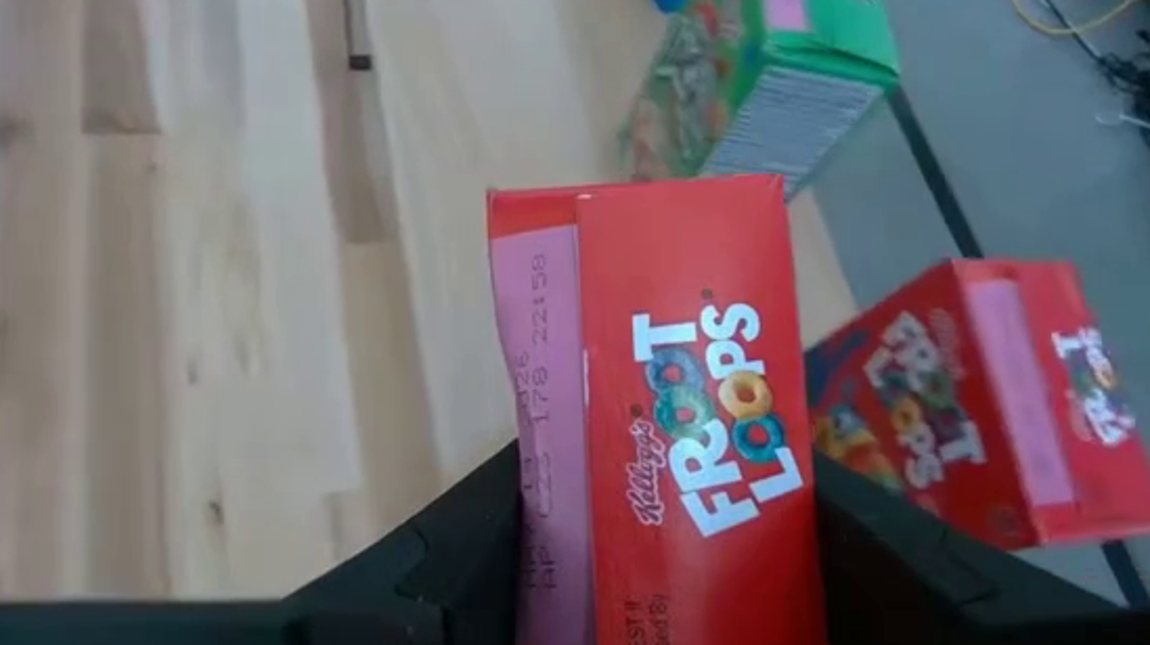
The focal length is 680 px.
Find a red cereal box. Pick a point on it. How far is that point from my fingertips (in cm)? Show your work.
Where the fingertips would meet: at (654, 470), depth: about 10.9 cm
Red cereal box: at (970, 409), depth: about 16.3 cm
Forward = object depth - fingertip depth = 16.3 - 10.9 = 5.4 cm
Right of the fingertips: about 8.2 cm
Down from the fingertips: about -0.5 cm
Total distance = sqrt(forward^2 + right^2 + down^2) = sqrt(5.4^2 + 8.2^2 + (-0.5)^2) = 9.8 cm
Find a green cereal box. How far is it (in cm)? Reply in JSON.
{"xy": [776, 65], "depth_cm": 19.5}
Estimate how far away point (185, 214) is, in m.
0.39
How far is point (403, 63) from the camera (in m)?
0.29
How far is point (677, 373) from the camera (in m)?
0.09
